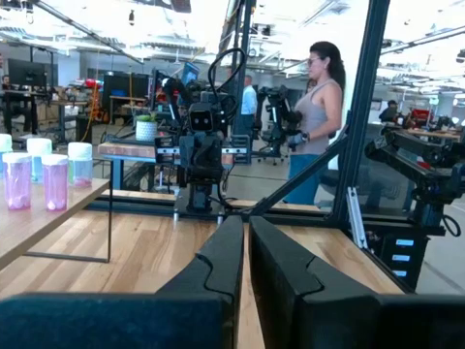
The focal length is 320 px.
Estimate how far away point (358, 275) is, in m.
0.565
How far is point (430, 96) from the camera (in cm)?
425.1
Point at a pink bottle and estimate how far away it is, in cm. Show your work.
Position in the image: (52, 160)
Opposite edges: (54, 154), (54, 210)
Size in the image = 210 - 154 = 56 px
Physical size ≈ 6.3 cm
Distance from the camera = focal length · physical size / size in the image = 320 · 6.3 / 56 = 36.0 cm
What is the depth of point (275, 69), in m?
4.423
